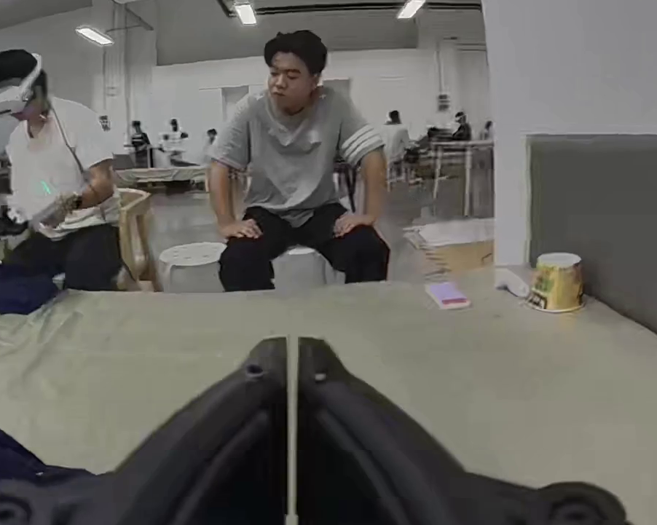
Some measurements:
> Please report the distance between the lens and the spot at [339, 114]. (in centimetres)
146.8 centimetres
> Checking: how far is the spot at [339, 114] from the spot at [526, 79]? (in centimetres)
69.4 centimetres
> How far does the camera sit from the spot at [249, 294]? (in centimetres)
109.3 centimetres
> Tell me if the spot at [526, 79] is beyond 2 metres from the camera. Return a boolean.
false
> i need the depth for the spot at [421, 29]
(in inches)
286.0 inches
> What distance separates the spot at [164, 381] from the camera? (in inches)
26.5 inches
